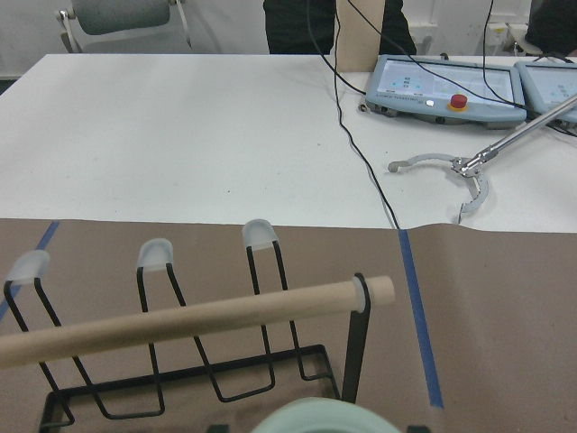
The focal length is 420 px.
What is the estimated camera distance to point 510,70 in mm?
885

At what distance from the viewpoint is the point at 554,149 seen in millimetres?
749

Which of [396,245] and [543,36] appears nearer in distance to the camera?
[396,245]

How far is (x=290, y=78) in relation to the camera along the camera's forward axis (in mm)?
965

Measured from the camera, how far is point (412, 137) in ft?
2.569

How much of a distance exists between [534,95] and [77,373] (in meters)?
0.898

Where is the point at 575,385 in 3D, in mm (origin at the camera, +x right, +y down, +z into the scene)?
(236, 137, 343)

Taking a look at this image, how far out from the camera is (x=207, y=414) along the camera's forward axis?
0.330 m

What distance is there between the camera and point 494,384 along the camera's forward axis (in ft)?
1.133

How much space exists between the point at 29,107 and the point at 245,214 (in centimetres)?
59.4

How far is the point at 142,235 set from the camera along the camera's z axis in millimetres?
473

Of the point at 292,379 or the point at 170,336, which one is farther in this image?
the point at 292,379

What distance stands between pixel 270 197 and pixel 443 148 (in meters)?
0.331

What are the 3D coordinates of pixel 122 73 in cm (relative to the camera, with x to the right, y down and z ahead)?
(-39.8, -34.7, 99.9)

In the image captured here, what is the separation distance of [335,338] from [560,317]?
21.1cm

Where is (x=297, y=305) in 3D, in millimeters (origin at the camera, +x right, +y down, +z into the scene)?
(4, 41, 200)

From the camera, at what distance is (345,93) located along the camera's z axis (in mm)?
908

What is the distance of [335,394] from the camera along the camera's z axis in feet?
1.110

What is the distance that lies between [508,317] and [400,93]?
1.830 feet

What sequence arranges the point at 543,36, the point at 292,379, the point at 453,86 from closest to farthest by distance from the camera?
the point at 292,379, the point at 453,86, the point at 543,36

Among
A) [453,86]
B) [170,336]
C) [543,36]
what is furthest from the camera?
[543,36]

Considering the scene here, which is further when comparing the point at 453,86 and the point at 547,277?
the point at 453,86

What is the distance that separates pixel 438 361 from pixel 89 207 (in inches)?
21.83
